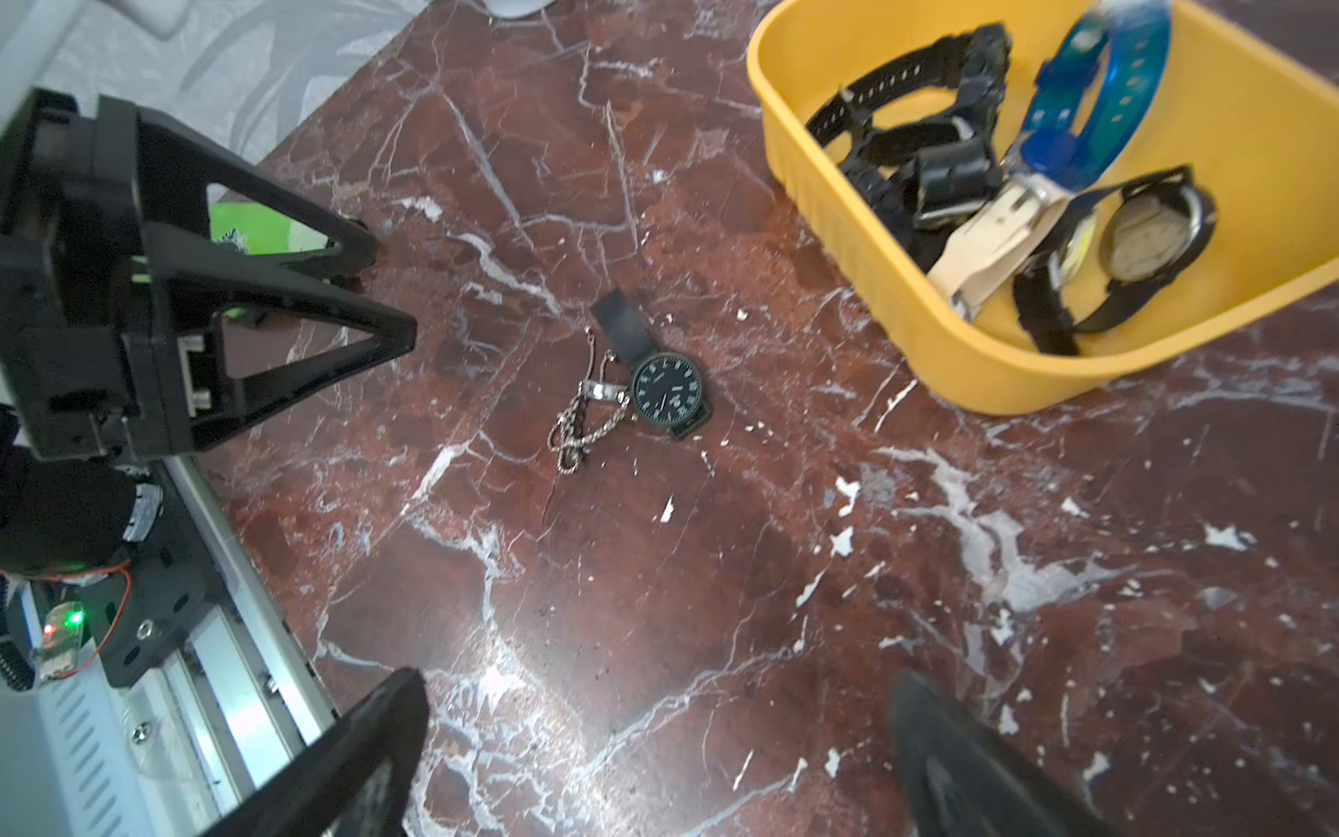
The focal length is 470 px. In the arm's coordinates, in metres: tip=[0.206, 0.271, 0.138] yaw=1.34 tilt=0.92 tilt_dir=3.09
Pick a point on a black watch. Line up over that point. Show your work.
Black watch: pixel (667, 388)
Spot straight below the gripper: (723, 674)
Gap right in the picture ≈ -0.022 m
Gap up in the picture ≈ 0.128 m
Picture right, in the arm's axes = (cos(yaw), sin(yaw)) = (cos(1.34), sin(1.34)) = (0.229, 0.973)
Picture up, in the arm's axes = (-sin(yaw), cos(yaw)) = (-0.973, 0.229)
Move = gap right × picture right + gap up × picture up = -0.022 × (0.229, 0.973) + 0.128 × (-0.973, 0.229) = (-0.130, 0.008) m
New position = tip + move = (0.206, 0.271) + (-0.130, 0.008) = (0.076, 0.279) m
Distance to move = √((-0.130)² + 0.008²) = 0.130 m
Lined up to begin with (within 0.02 m)? 0.130 ≥ 0.02, so no
